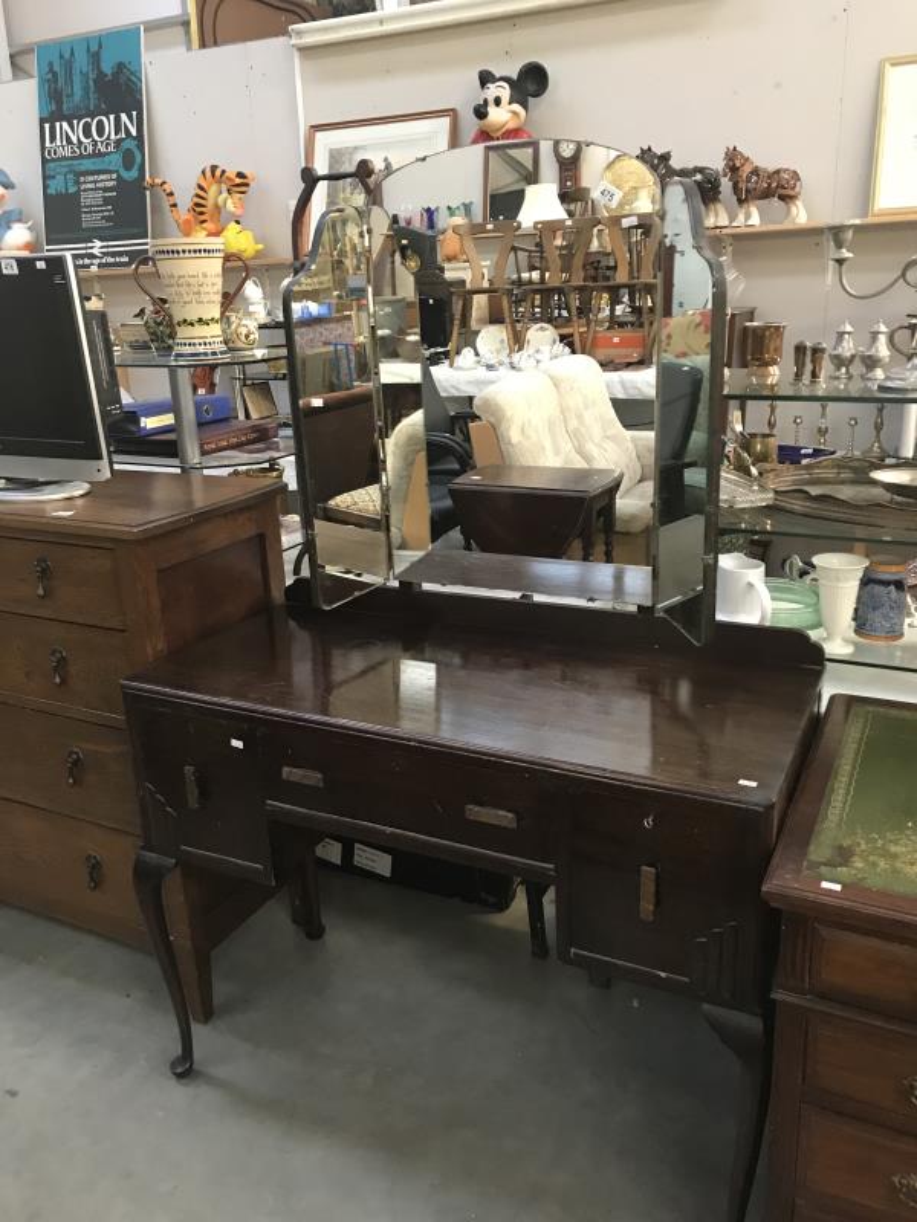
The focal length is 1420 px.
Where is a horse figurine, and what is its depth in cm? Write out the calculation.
Pixel: (697, 177)
Endpoints: (641, 148), (728, 214)
Size in the image = √((728 - 641)² + (214 - 148)²) = 109 px
Physical size ≈ 26.8 cm
Depth = focal length × physical size / size in the image = 1420 × 26.8 / 109 = 349.1 cm
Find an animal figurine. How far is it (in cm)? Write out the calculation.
Pixel: (207, 200)
Endpoints: (170, 211), (254, 181)
Size in the image = √((254 - 170)² + (211 - 181)²) = 89 px
Physical size ≈ 19.4 cm
Depth = focal length × physical size / size in the image = 1420 × 19.4 / 89 = 309.5 cm
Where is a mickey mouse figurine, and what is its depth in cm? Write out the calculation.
Pixel: (508, 103)
Endpoints: (480, 142), (535, 61)
Size in the image = √((535 - 480)² + (142 - 61)²) = 98 px
Physical size ≈ 24.7 cm
Depth = focal length × physical size / size in the image = 1420 × 24.7 / 98 = 357.9 cm
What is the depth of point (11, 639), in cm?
240.3
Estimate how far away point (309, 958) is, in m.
2.59
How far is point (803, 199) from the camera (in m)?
3.52
